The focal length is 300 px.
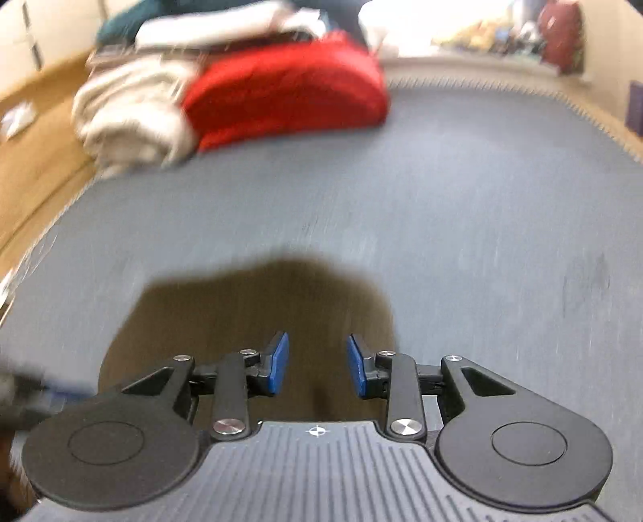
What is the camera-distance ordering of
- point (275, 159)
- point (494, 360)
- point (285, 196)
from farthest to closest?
point (275, 159)
point (285, 196)
point (494, 360)

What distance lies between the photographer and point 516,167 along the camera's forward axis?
1.521 feet

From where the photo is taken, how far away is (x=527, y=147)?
515 millimetres

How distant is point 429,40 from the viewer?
1.073 metres

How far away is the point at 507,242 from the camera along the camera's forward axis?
34.5 cm

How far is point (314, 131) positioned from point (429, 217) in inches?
18.04

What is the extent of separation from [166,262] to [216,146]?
502 millimetres

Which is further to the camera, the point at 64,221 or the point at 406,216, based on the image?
the point at 64,221

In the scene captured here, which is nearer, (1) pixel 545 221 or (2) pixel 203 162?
(1) pixel 545 221

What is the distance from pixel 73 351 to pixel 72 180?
0.887 m

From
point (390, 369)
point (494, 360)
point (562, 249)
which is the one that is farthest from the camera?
point (562, 249)

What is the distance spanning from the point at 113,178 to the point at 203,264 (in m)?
0.842

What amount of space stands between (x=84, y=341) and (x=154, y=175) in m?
0.595

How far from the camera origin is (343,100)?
0.651m

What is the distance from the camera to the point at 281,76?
621 millimetres

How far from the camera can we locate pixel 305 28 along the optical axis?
63.9 centimetres

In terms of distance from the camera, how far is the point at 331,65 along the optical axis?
1.972ft

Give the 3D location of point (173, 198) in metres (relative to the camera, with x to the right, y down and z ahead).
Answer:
(-0.342, -0.171, 0.626)

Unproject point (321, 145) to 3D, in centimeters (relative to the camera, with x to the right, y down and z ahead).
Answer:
(0.3, -28.8, 64.5)

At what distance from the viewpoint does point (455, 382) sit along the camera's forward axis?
0.249 feet

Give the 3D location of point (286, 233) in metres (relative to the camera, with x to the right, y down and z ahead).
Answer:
(-0.050, -0.056, 0.441)

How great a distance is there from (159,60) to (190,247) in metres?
0.749
